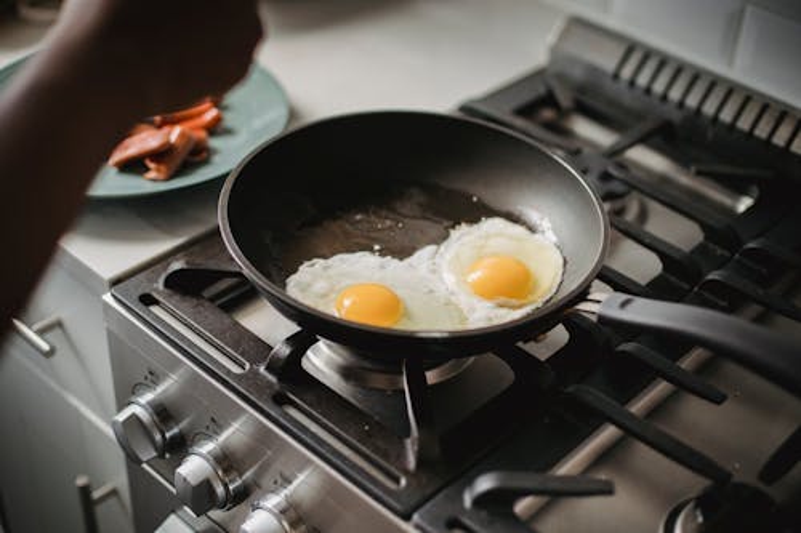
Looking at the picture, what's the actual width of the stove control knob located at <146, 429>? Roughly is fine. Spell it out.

Forty-four millimetres.

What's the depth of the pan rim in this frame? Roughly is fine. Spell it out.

Nine hundred fifty-nine millimetres.

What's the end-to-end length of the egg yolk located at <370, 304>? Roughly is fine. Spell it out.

Forty-three millimetres.

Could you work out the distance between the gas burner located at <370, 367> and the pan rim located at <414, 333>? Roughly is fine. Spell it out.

Ninety-eight millimetres.

